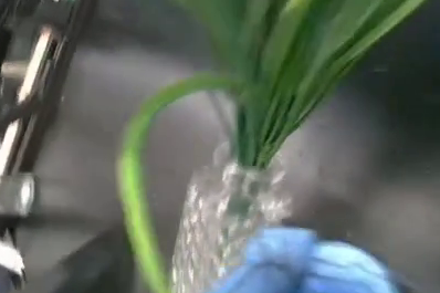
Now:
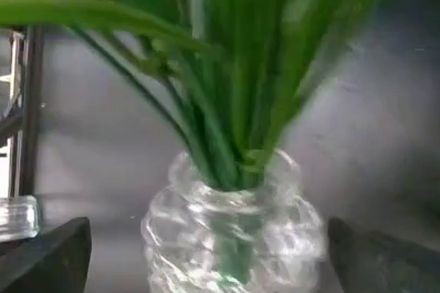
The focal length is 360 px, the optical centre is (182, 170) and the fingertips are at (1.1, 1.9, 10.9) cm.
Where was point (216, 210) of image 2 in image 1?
[237, 175]
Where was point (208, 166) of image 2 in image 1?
[239, 151]
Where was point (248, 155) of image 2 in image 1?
[264, 147]
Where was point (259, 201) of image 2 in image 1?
[261, 178]
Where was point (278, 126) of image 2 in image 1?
[285, 134]
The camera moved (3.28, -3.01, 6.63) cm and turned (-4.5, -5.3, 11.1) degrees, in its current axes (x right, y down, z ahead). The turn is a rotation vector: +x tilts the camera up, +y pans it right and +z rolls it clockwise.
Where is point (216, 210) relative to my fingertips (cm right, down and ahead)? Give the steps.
Same point in image 1: (237, 175)
Lens distortion: small
Corrected for the turn = (237, 175) rotated by (4.5, 5.3, -11.1) degrees = (269, 132)
Parallax in y = 132 - 210 = -78 px
Pixels from centre = 132 - 170 = -38 px
Depth = (focal length * move down - pixels from centre * move ahead) / parallax = (360 * (-3.01) - (-38) * 6.63) / (-78) = (-1083.6 - (-251.94)) / (-78) = -831.66 / (-78) = 10.7 cm
Right of the camera = (x - centre x) * depth / focal length = (216 - 182) * 10.7 / 360 = 1.0 cm
Down from the camera = (y - centre y) * depth / focal length = (210 - 170) * 10.7 / 360 = 1.2 cm
From the fingertips = (right, down, depth) - fingertips = (1.0, 1.2, 10.7) - (1.1, 1.9, 10.9) = (-0.1, -0.7, -0.2) cm
If I closed now, would that point be between the fingertips? yes
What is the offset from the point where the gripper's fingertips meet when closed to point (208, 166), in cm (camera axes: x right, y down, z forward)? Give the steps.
Same point in image 1: (239, 151)
Lens distortion: small
Corrected for the turn = (239, 151) rotated by (4.5, 5.3, -11.1) degrees = (267, 108)
Parallax in x = 267 - 208 = 59 px
Pixels from centre = 267 - 182 = 85 px
Depth = (focal length * move right - pixels from centre * move ahead) / parallax = (360 * 3.28 - 85 * 6.63) / 59 = (1180.8 - 563.55) / 59 = 617.25 / 59 = 10.5 cm
Right of the camera = (x - centre x) * depth / focal length = (208 - 182) * 10.5 / 360 = 0.8 cm
Down from the camera = (y - centre y) * depth / focal length = (166 - 170) * 10.5 / 360 = -0.1 cm
From the fingertips = (right, down, depth) - fingertips = (0.8, -0.1, 10.5) - (1.1, 1.9, 10.9) = (-0.3, -2.0, -0.4) cm
If I closed now, would that point be between the fingertips? no
